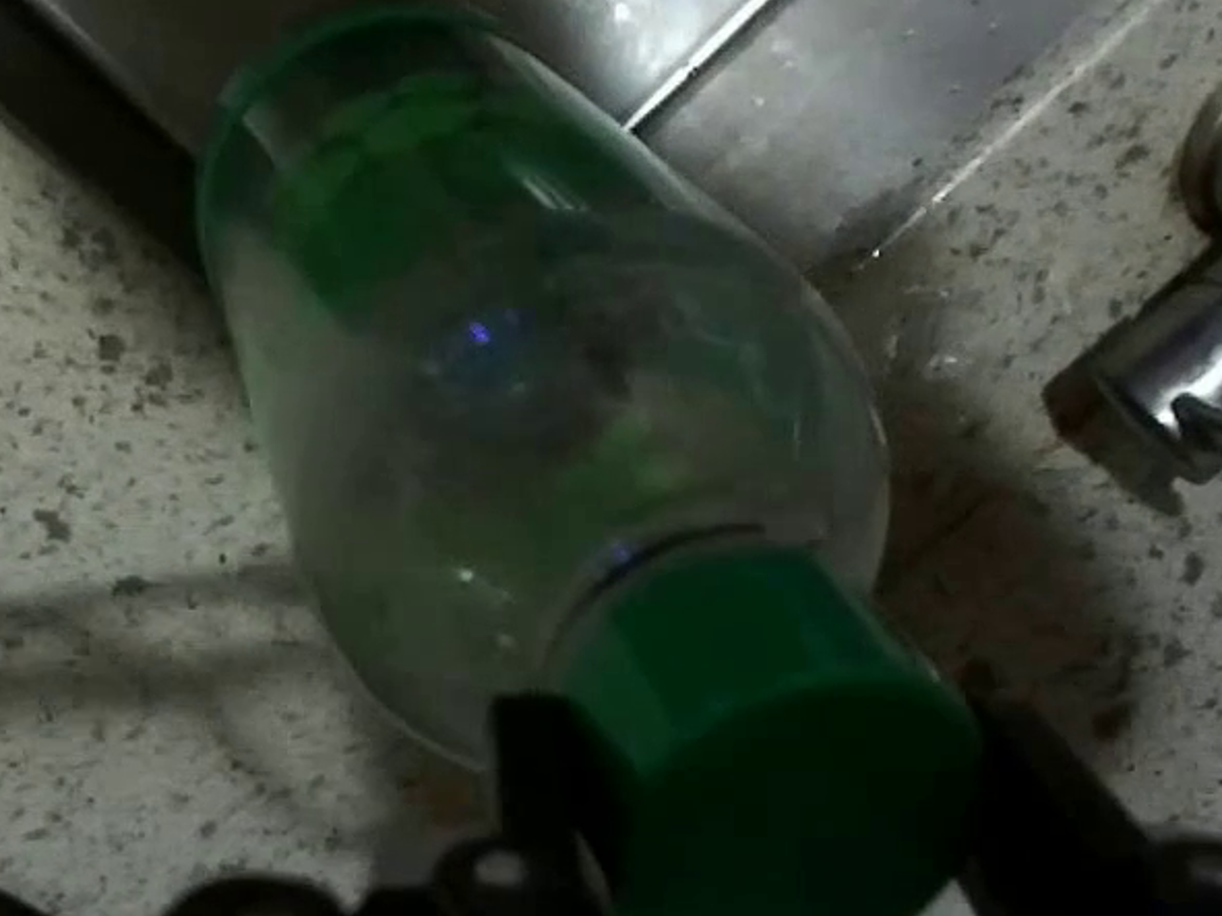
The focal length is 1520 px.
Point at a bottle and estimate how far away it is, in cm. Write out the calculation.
Pixel: (557, 377)
Edge pixels: (307, 577), (868, 397)
Apparent size = √((868 − 307)² + (577 − 397)²) = 589 px
True size ≈ 7.6 cm
Depth = focal length × true size / apparent size = 1520 × 7.6 / 589 = 19.6 cm
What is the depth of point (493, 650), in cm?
17.6
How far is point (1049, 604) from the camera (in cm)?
50.8
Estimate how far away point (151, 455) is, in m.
0.432
